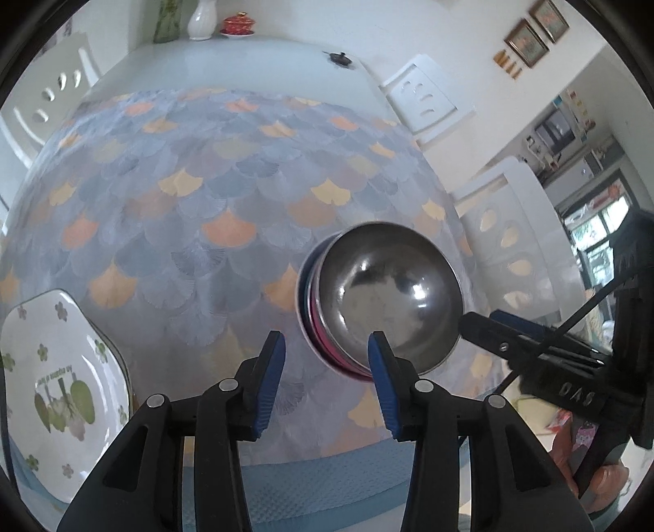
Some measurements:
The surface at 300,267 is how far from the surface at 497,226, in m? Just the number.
0.417

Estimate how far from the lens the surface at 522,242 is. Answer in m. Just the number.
0.372

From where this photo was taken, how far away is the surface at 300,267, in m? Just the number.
0.266

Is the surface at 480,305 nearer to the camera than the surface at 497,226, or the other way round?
surface at 480,305

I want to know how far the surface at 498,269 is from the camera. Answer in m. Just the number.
0.414

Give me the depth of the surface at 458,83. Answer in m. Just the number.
0.460

